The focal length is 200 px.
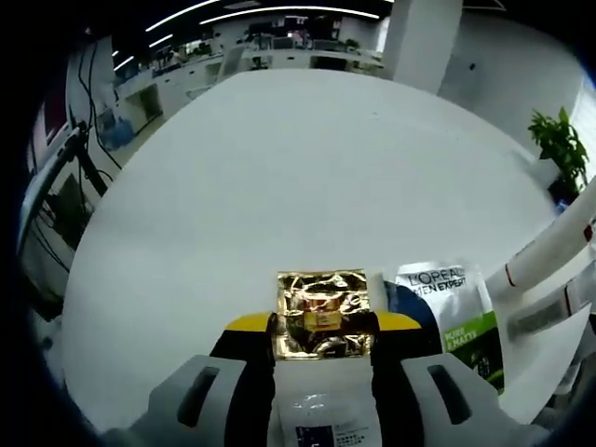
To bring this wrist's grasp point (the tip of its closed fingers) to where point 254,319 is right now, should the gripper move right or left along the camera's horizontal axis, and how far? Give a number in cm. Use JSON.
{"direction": "left", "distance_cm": 2.9}

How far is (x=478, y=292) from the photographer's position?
0.438 ft

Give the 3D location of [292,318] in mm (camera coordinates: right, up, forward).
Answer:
(-16, -59, 121)

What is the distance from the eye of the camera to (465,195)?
0.218m

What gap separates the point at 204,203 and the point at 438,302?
23.1 cm

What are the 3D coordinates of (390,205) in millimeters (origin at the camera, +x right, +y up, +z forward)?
(75, 25, 189)

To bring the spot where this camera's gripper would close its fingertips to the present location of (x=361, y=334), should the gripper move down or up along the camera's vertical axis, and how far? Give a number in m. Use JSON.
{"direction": "down", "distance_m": 0.019}

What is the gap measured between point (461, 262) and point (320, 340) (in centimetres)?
15.1

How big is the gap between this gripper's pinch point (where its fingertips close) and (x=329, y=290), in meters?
0.016

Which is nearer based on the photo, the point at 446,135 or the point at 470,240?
the point at 470,240

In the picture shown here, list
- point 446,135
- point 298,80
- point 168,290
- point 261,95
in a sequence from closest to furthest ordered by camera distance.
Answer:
point 168,290, point 446,135, point 261,95, point 298,80

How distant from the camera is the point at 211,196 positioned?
0.180 meters

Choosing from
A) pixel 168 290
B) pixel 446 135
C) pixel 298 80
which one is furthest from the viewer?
pixel 298 80

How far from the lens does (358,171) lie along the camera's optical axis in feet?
0.710

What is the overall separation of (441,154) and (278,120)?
28.7 centimetres

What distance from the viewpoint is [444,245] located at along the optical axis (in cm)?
16.6

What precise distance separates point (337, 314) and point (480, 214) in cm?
23.5

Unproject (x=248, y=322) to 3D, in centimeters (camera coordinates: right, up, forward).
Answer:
(-3.5, -4.7, 8.7)

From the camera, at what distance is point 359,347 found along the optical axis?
11.1 centimetres

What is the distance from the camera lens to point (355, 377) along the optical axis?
10.1 cm

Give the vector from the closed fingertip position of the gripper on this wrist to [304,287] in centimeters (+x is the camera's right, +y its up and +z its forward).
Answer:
(-0.6, 1.0, 0.9)

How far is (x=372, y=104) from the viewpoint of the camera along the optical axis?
0.382m

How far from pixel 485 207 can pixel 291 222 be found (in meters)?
0.277

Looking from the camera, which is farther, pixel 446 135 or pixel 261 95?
pixel 261 95

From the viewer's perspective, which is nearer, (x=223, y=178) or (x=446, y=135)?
(x=223, y=178)

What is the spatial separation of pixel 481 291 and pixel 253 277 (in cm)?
20.8

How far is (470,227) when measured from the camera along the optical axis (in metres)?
0.184
